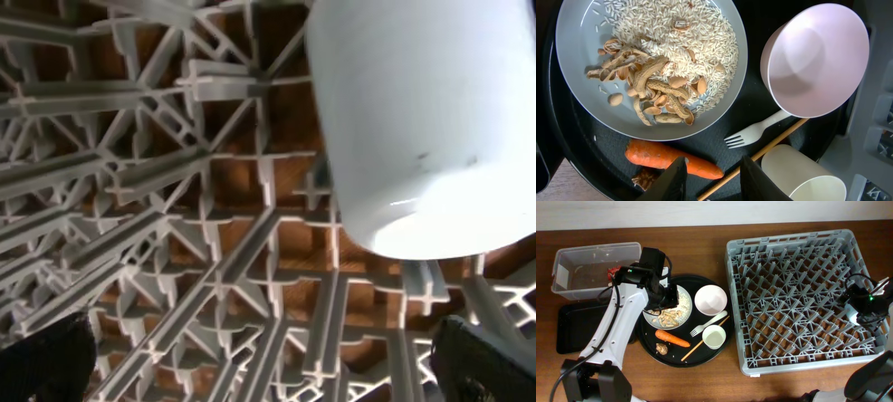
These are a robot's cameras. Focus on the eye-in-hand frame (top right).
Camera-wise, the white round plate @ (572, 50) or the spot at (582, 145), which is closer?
the white round plate @ (572, 50)

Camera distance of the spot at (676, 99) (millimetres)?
211 millimetres

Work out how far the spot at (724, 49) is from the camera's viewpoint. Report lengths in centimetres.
20.8 centimetres

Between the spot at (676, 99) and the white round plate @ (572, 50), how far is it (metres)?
0.111 metres

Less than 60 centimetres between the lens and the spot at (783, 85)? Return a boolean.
true

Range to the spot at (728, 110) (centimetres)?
24.1 centimetres

